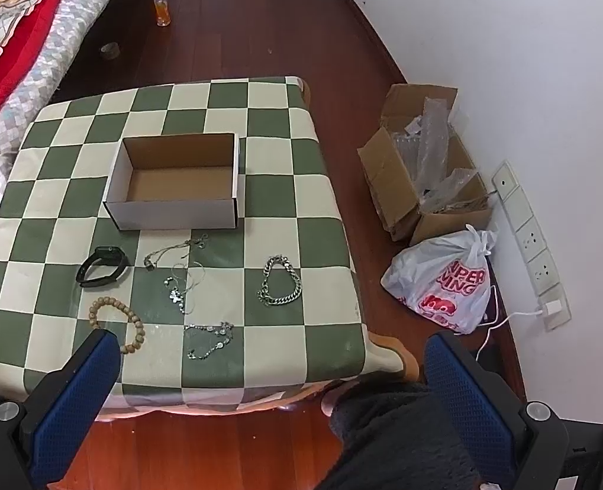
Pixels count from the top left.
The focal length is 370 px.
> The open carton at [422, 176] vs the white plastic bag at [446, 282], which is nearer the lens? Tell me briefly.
The nearer one is the white plastic bag.
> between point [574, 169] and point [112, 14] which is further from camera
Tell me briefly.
Point [112, 14] is the farther one.
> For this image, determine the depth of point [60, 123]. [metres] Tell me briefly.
About 0.582m from the camera.
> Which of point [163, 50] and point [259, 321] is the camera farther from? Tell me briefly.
Point [163, 50].
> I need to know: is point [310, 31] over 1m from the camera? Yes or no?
yes
